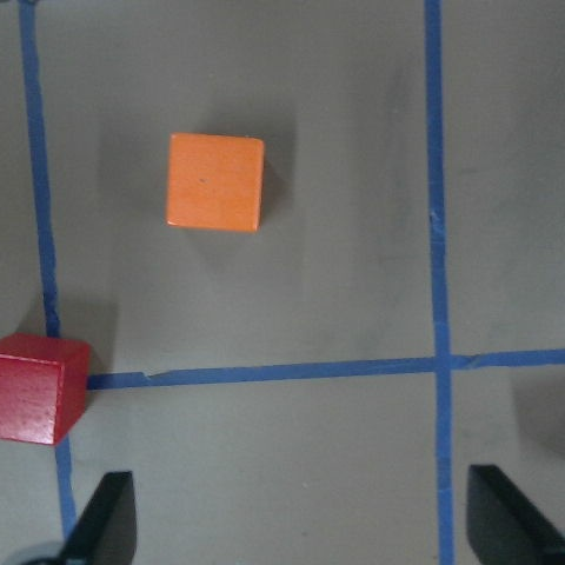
The red block lies to the gripper's left.
Ignoring sideways offset, the red block is ahead of the fingertips along the gripper's axis by 0.139 meters.
